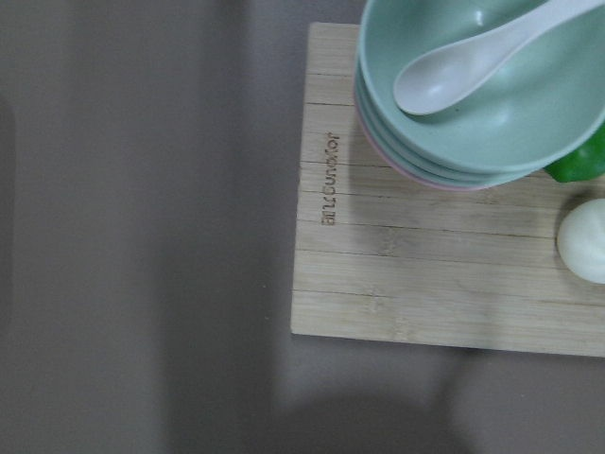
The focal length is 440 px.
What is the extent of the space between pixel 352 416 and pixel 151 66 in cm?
32.2

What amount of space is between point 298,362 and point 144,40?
11.34 inches

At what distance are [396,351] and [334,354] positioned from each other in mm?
49

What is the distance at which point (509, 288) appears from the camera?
32.9 centimetres

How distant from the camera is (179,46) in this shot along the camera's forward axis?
35.3 centimetres

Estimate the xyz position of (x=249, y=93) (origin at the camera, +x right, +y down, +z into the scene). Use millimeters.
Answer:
(-44, -106, 350)

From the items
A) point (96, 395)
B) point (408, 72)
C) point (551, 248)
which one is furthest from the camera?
point (96, 395)

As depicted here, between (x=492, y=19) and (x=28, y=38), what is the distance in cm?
35.8

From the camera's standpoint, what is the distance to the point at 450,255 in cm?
33.0

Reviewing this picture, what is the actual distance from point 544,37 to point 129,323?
0.358m

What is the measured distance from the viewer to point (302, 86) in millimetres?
348

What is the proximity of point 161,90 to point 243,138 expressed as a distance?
0.078 metres

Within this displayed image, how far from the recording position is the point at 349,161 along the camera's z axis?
332mm

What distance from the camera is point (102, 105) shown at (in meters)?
0.356

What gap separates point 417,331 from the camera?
0.331 meters

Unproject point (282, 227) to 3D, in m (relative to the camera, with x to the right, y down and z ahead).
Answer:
(-0.017, 0.002, 0.347)

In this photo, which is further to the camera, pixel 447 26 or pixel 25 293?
pixel 25 293

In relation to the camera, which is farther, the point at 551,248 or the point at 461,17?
the point at 551,248

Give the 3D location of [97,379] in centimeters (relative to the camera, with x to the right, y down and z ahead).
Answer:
(-16.7, 12.5, 35.4)

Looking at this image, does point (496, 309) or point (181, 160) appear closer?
point (496, 309)

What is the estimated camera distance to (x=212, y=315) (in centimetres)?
34.9

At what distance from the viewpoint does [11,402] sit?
357 millimetres

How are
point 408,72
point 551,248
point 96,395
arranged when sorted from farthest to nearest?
point 96,395 > point 551,248 > point 408,72
